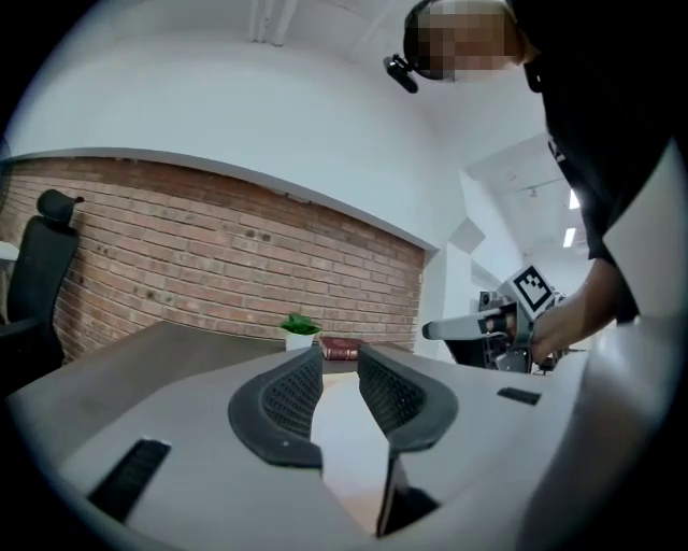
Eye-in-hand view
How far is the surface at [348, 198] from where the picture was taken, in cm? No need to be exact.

74 cm

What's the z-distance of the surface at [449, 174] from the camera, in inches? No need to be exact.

41 in

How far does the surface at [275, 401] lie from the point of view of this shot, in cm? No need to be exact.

6 cm

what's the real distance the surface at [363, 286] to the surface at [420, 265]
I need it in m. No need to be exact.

0.55 m

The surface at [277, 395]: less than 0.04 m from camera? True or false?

false

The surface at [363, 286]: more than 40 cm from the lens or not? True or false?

true

